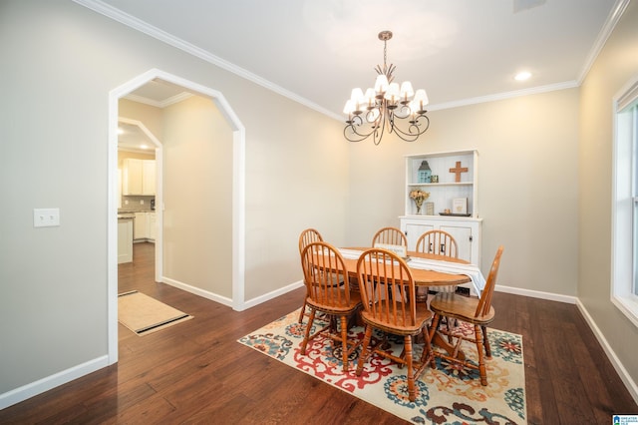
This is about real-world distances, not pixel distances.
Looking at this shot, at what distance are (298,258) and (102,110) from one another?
9.30ft

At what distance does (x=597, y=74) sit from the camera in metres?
2.68

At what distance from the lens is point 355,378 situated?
1.99 m

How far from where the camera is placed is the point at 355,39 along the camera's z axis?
2492mm

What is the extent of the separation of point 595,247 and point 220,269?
3.97 meters

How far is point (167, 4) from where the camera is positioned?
6.87 ft

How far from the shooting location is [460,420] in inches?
63.4

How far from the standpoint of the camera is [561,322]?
2.88m

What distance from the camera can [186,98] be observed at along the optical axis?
3805 mm

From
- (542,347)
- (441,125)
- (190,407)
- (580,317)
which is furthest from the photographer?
(441,125)

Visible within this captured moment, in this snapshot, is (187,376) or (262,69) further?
(262,69)

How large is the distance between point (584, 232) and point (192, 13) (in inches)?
172

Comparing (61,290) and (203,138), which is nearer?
(61,290)

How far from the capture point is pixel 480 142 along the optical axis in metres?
3.95

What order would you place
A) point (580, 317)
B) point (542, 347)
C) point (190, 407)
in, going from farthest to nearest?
point (580, 317) > point (542, 347) > point (190, 407)

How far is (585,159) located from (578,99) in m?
0.84

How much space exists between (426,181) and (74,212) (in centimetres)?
412

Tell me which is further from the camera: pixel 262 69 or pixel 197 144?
pixel 197 144

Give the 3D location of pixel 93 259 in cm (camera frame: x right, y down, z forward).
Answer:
(-169, 35, 210)

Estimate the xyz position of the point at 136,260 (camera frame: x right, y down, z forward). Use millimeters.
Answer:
(-3767, 996, 5785)

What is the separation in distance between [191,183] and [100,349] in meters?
2.25

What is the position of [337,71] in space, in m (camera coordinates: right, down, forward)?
(0.21, -1.57, 3.14)

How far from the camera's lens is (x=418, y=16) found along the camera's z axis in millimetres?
2191
